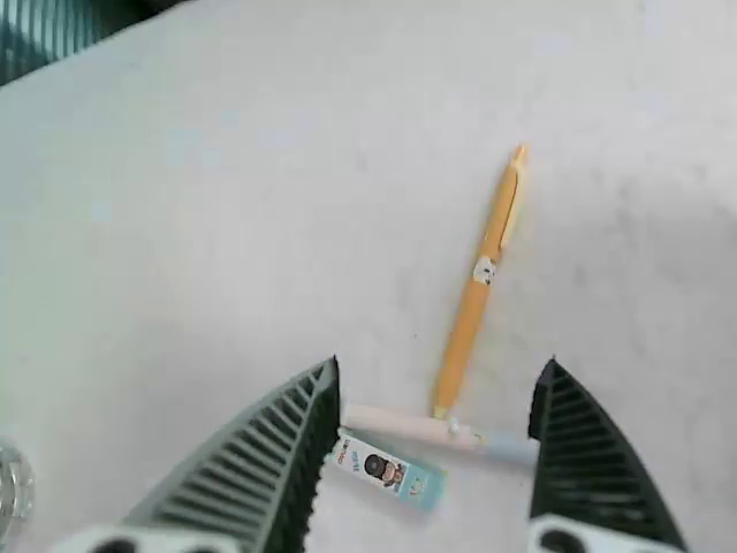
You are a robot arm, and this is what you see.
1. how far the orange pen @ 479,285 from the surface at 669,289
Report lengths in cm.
8.5 centimetres
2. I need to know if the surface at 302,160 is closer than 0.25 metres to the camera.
no
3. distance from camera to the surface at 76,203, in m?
0.354 metres
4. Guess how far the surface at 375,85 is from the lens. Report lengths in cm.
30.8 centimetres
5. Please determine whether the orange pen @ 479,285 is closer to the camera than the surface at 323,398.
no
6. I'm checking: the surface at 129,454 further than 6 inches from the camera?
yes
